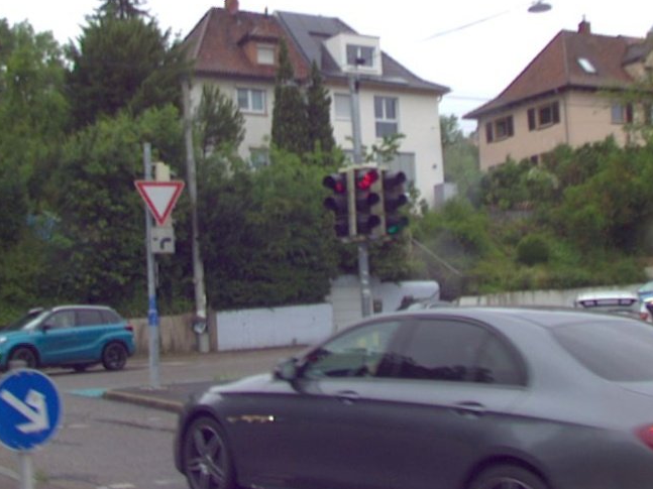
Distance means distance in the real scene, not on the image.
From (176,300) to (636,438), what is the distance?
3089 centimetres

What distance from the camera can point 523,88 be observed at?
6591cm

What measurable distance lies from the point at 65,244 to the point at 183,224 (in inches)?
163

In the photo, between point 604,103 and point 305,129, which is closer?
point 305,129

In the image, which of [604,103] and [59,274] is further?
[604,103]

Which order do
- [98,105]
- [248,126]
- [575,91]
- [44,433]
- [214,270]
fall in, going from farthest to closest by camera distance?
[575,91], [248,126], [98,105], [214,270], [44,433]

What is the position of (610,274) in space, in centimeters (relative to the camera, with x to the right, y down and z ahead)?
(1313, 142, 4802)

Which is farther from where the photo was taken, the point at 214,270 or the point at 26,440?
the point at 214,270

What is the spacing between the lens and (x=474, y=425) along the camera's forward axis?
5492 mm

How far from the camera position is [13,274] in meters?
31.3

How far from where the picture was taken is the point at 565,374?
16.8 ft

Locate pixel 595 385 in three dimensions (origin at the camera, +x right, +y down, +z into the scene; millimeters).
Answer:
(1308, 673, 5003)

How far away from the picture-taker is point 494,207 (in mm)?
58153

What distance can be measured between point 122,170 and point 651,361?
98.5 ft

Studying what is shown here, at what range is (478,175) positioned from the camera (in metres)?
67.3

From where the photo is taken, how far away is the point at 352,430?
6.11 metres

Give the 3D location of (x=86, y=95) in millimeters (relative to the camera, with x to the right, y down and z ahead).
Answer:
(-10260, -6178, 42616)

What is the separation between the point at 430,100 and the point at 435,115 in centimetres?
84

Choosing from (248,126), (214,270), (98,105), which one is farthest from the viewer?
(248,126)

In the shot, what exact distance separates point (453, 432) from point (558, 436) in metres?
0.64

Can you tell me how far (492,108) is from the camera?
66705mm

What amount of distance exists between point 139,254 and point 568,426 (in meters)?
29.9

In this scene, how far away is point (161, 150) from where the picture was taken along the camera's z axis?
36968 millimetres
